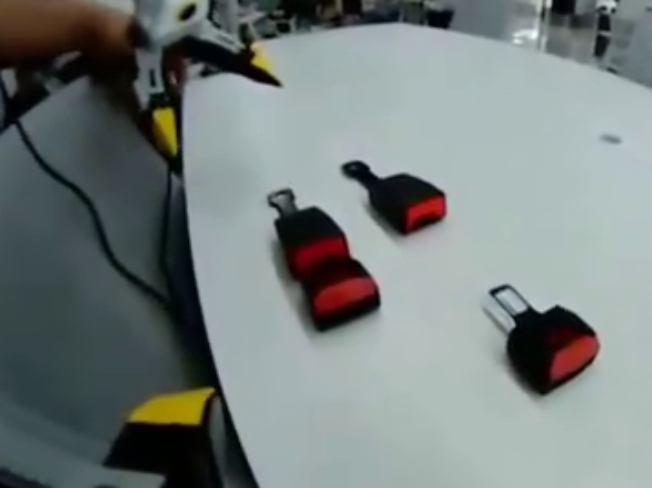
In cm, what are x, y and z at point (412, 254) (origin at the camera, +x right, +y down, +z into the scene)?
(7.4, 0.9, 32.4)

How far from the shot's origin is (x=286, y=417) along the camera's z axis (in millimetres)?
221

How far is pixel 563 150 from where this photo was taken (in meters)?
0.454

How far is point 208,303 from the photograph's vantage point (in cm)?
30.9

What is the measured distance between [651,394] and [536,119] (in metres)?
0.514

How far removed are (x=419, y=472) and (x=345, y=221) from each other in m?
0.245

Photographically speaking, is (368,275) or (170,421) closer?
(170,421)

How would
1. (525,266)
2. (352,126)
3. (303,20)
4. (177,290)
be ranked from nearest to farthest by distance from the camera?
(525,266) < (177,290) < (352,126) < (303,20)

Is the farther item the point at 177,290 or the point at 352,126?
the point at 352,126

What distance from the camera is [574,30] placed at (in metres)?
3.478

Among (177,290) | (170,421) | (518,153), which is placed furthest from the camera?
(518,153)

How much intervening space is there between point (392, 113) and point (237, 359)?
48.5 cm

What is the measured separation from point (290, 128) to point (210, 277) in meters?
0.340

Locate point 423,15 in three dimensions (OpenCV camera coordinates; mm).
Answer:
(1049, -2816, 4036)

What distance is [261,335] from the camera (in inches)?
10.86

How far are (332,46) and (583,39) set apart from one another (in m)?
4.128

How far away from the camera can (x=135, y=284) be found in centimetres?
28.7

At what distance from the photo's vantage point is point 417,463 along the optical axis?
7.29 inches

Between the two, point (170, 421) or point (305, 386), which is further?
point (305, 386)

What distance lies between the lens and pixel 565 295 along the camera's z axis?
0.846 feet

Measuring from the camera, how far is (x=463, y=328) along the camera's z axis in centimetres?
25.4

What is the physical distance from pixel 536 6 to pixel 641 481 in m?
5.386

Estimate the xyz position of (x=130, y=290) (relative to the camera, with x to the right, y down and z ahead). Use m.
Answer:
(-0.156, 0.036, 0.275)
